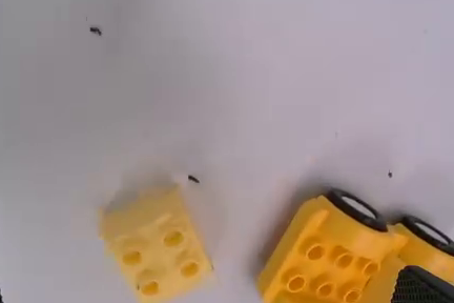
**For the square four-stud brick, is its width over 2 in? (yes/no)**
No.

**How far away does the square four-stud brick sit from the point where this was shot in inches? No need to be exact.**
It's about 6 in away.

